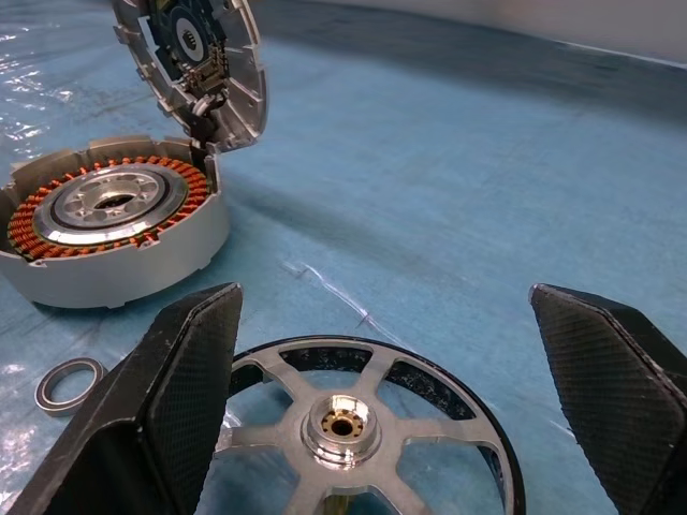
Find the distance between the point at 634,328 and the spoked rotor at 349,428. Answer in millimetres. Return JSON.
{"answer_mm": 71}

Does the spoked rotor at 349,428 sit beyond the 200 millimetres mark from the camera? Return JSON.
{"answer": false}

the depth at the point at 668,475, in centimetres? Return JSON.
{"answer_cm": 6.1}

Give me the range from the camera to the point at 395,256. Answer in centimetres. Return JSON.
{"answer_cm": 19.1}

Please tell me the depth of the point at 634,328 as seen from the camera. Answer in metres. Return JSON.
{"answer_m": 0.073}

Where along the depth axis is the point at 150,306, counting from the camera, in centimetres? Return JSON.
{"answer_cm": 17.1}

